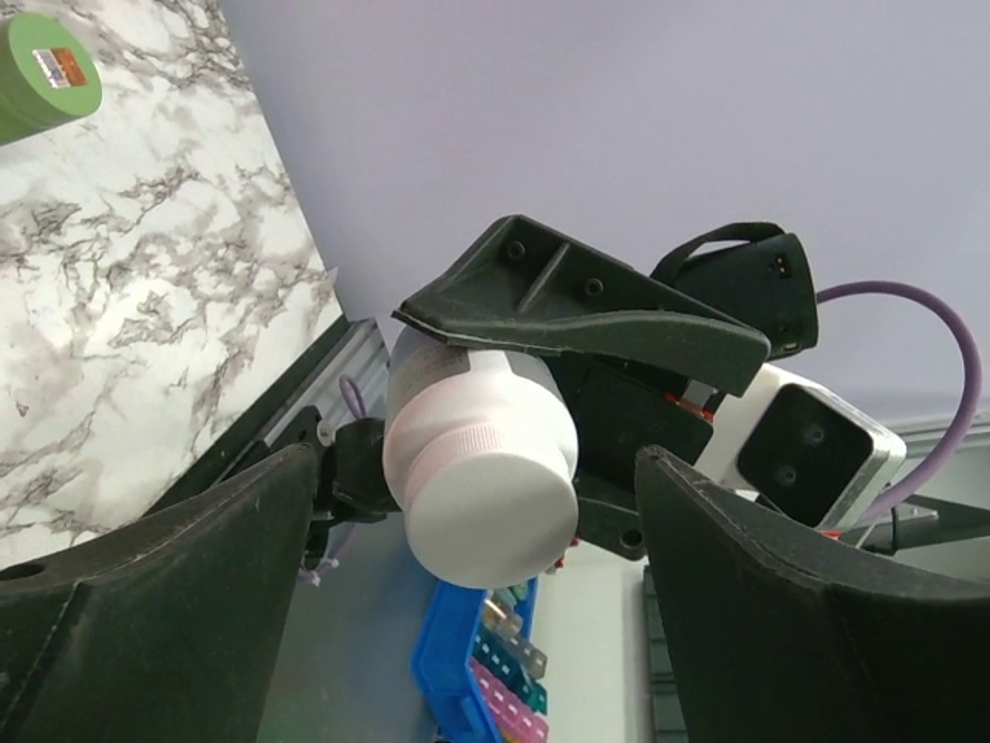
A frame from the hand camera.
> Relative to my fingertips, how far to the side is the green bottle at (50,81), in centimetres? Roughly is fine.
My estimate is 22 cm to the left.
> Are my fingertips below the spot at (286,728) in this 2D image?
No.
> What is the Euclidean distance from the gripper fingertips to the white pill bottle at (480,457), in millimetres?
Roughly 24 mm.
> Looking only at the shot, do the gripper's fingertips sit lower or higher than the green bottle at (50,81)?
In the shot, the gripper's fingertips appear lower than the green bottle at (50,81).
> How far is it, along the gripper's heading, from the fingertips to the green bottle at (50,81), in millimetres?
Around 229 mm forward.
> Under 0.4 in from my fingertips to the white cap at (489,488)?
No.
